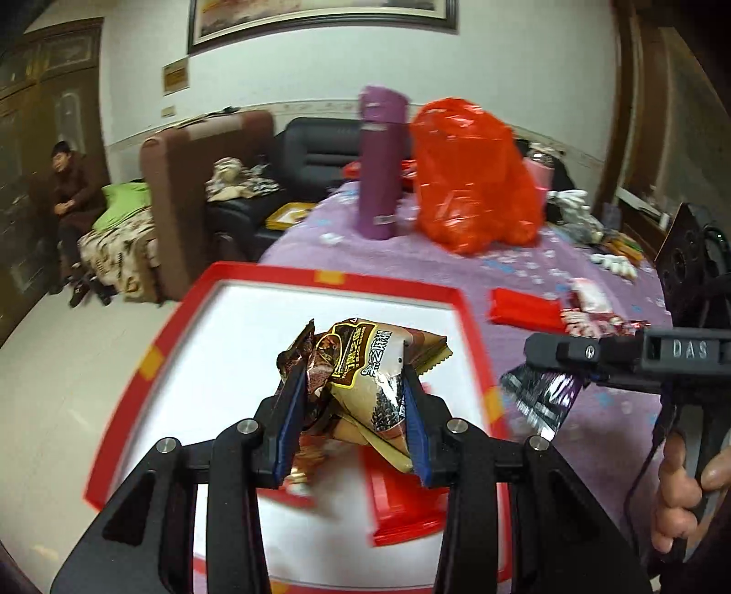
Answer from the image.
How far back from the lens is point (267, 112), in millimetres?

1483

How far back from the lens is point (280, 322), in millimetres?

252

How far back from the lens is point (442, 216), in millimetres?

389

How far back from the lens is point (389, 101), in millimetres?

288

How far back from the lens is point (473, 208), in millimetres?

367

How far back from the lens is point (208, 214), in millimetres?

1183

